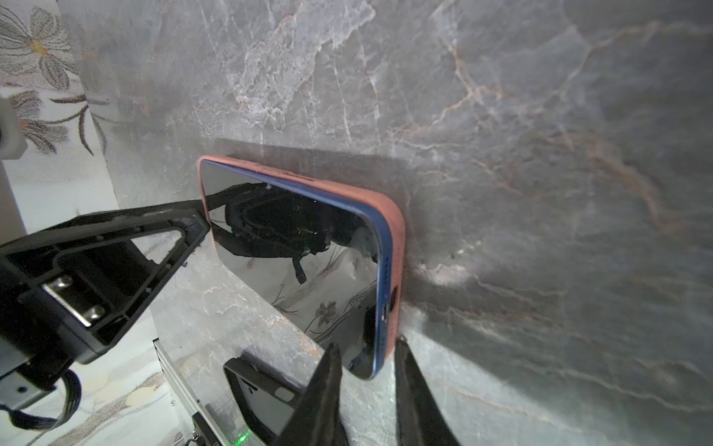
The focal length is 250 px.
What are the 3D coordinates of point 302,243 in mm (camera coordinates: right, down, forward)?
(-28, 12, 111)

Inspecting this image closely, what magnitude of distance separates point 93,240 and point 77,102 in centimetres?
46.1

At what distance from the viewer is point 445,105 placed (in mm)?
76

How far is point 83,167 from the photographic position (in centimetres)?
42.9

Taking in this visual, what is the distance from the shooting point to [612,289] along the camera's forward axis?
0.06 meters

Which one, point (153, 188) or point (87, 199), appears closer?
point (153, 188)

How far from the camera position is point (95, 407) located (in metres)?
0.49

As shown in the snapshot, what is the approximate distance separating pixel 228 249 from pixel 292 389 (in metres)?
0.11

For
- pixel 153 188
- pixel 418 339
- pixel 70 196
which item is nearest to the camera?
pixel 418 339

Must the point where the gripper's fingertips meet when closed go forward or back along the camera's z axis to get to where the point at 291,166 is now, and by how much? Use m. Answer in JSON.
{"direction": "forward", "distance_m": 0.032}

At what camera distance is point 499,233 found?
0.08 metres

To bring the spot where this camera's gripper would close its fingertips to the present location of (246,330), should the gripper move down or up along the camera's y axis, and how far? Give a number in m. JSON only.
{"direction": "down", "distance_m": 0.043}

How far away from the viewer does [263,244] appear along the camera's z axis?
13.3cm

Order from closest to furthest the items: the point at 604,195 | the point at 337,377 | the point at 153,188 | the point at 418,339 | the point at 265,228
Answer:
the point at 604,195, the point at 337,377, the point at 418,339, the point at 265,228, the point at 153,188

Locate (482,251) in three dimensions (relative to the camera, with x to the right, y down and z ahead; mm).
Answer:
(37, 11, 80)

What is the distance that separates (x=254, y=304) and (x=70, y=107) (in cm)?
50.0

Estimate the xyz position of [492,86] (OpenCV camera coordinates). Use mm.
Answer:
(34, -32, 68)

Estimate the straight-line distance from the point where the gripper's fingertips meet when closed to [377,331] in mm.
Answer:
11

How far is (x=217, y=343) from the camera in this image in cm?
27.6

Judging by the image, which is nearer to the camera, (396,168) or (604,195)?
(604,195)

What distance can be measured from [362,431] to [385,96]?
0.547 ft

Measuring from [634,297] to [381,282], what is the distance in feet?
0.21

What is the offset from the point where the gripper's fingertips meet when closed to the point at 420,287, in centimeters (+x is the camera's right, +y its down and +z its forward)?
(2.2, -2.4, 0.3)

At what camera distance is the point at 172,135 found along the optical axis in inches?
8.34

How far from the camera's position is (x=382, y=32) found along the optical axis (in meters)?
0.08

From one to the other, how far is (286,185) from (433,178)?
58 millimetres

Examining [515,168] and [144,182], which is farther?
[144,182]
